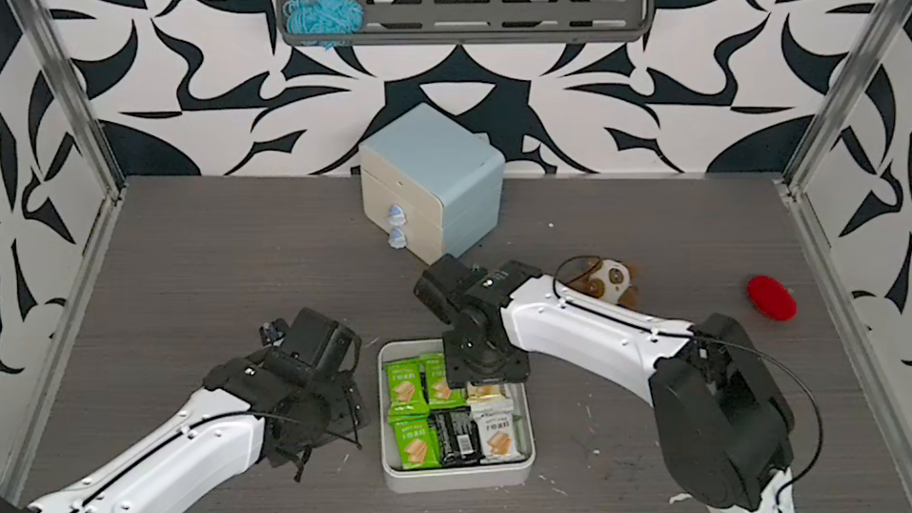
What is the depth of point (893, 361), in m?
1.032
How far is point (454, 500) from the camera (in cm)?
88.2
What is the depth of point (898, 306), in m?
1.021
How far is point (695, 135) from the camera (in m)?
1.204
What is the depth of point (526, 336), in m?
0.683
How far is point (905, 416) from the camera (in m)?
1.004
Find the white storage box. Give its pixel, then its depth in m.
(397, 478), 0.857 m
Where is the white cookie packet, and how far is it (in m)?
(493, 420), 0.915 m
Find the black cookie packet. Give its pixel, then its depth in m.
(456, 432), 0.904 m
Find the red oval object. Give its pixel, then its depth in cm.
(775, 298), 107.2 cm
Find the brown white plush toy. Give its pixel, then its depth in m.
(612, 280), 1.050 m
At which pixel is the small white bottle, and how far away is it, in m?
(398, 215), 1.062 m
